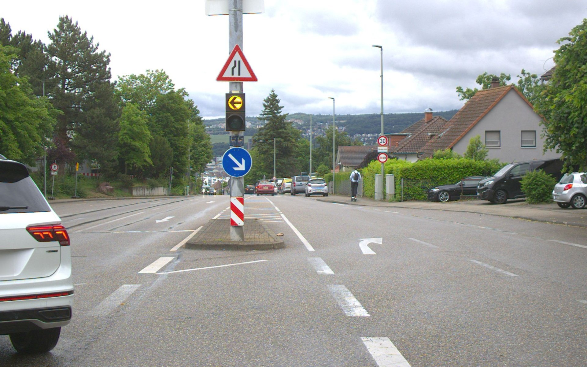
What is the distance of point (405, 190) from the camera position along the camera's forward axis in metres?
58.1

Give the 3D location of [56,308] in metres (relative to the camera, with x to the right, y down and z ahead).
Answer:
(-1.67, 0.90, 7.42)

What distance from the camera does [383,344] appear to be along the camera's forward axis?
9037 millimetres

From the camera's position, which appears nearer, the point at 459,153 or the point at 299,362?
the point at 299,362

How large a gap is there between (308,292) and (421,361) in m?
4.55

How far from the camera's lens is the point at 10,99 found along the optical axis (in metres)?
66.2

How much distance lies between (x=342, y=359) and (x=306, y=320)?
209 cm

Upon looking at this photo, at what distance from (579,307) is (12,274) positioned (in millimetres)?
6827

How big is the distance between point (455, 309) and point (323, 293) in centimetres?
189

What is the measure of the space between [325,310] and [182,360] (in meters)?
3.30

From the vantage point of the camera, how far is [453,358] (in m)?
8.43

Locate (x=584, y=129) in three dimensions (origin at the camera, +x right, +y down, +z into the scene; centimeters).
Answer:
(912, -155, 3264)

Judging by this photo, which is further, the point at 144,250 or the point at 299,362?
the point at 144,250

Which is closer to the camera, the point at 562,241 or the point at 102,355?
the point at 102,355

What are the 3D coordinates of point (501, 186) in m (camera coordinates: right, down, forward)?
(9.75, 0.31, 48.64)

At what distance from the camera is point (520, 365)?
8.12 meters

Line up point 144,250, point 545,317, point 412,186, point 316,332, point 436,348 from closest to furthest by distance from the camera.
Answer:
point 436,348 < point 316,332 < point 545,317 < point 144,250 < point 412,186

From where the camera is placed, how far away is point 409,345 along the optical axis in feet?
29.9

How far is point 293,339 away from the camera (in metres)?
9.34

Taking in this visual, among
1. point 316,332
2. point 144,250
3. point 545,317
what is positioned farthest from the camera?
point 144,250

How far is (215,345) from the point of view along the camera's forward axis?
8930 millimetres

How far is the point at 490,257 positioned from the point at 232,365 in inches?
439

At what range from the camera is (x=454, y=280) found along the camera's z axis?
47.6 ft
